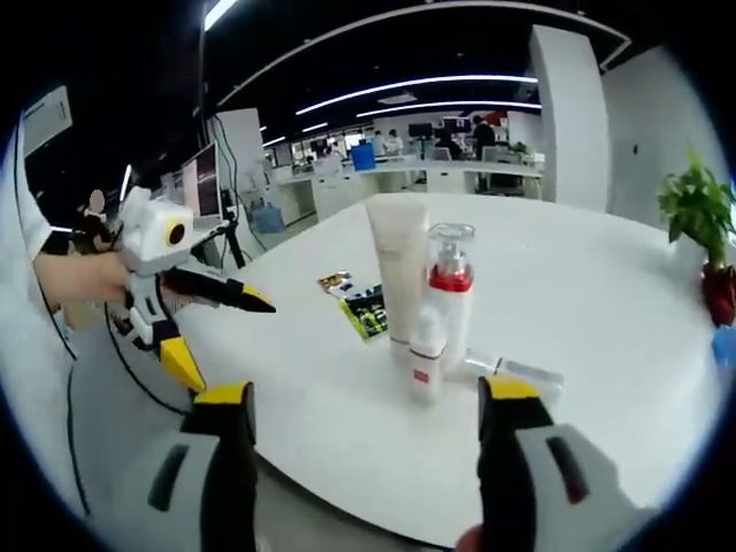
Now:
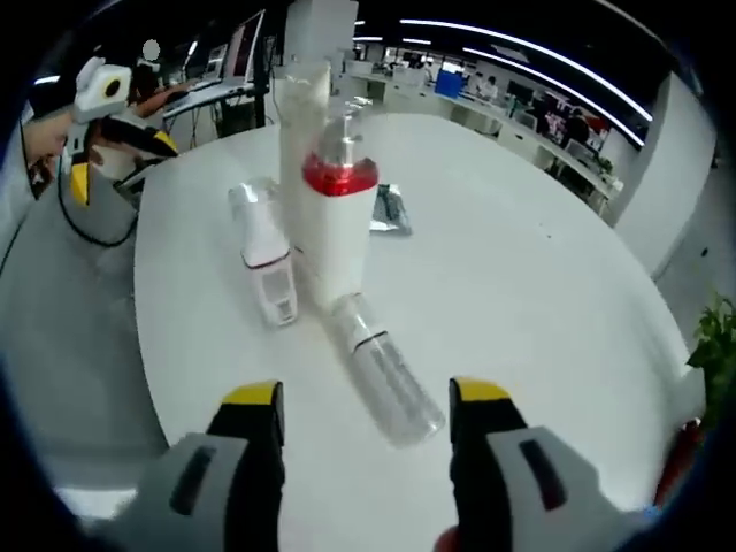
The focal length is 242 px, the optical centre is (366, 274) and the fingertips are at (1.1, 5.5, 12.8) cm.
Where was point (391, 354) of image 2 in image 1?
[513, 367]
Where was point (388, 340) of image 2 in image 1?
[506, 361]
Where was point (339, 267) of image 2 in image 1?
[462, 337]
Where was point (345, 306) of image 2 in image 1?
[464, 362]
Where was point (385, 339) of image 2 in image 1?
[505, 361]
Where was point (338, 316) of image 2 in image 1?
[464, 370]
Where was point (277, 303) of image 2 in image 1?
[440, 379]
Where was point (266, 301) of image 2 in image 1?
[438, 382]
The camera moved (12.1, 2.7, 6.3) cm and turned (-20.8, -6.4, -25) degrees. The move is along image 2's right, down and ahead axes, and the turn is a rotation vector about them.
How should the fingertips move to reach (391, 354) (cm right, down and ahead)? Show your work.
Match in image 1: (513, 367)
Lens distortion: too large to triangulate
Depth ~ 15.9 cm
Right of the camera ~ 1.8 cm
Down from the camera ~ 5.4 cm
From the fingertips = (right, down, depth) - fingertips = (1.8, 5.4, 15.9) - (1.1, 5.5, 12.8) = (0.7, -0.1, 3.1) cm
If I closed now, would that point be between the fingertips? no
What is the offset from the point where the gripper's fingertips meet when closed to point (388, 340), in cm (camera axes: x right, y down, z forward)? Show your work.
Match in image 1: (506, 361)
Lens distortion: too large to triangulate
Depth ~ 16.5 cm
Right of the camera = (x - centre x) * depth / focal length = (388 - 366) * 16.5 / 242 = 1.5 cm
Down from the camera = (y - centre y) * depth / focal length = (340 - 274) * 16.5 / 242 = 4.5 cm
From the fingertips = (right, down, depth) - fingertips = (1.5, 4.5, 16.5) - (1.1, 5.5, 12.8) = (0.4, -1.0, 3.7) cm
If I closed now, would that point be between the fingertips? no
